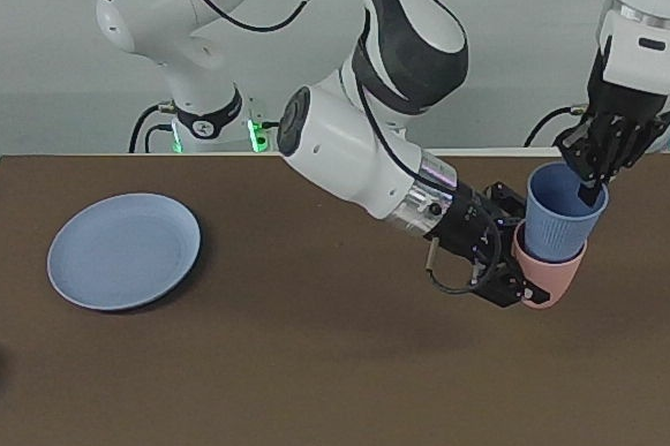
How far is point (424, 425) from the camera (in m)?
0.946
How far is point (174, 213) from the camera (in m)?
1.137
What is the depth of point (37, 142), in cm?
198.6
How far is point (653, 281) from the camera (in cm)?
109.6
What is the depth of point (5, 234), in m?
1.121
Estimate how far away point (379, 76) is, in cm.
68.6
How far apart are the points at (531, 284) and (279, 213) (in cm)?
53.2
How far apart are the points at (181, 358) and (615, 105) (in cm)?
68.4
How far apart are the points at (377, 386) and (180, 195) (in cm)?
48.7
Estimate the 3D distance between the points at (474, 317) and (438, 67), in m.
0.459
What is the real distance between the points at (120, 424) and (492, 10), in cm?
129.5
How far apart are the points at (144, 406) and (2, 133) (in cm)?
140.1
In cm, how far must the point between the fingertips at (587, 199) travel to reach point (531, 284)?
11.1
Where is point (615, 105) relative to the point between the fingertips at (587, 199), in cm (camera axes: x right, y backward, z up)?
-0.1, 12.1, 7.0
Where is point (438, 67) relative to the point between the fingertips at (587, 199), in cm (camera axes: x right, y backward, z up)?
-16.1, 9.4, 11.3
